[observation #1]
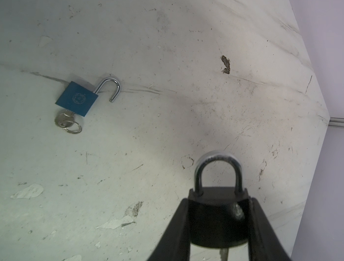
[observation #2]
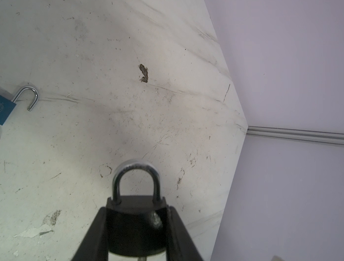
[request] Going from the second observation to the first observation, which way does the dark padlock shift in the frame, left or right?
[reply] Right.
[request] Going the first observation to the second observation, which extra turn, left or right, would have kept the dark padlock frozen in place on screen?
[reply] Left.
